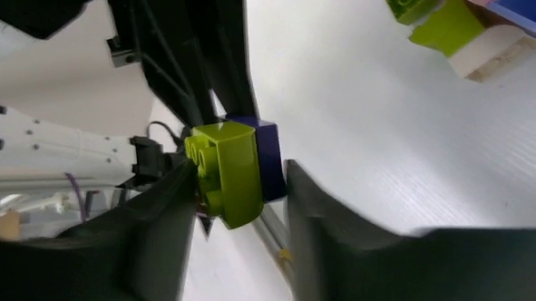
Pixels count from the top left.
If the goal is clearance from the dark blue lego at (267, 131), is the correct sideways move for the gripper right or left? left
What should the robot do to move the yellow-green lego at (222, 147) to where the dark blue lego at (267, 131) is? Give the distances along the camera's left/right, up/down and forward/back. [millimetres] right 15 millimeters, up 5 millimeters and forward 13 millimeters
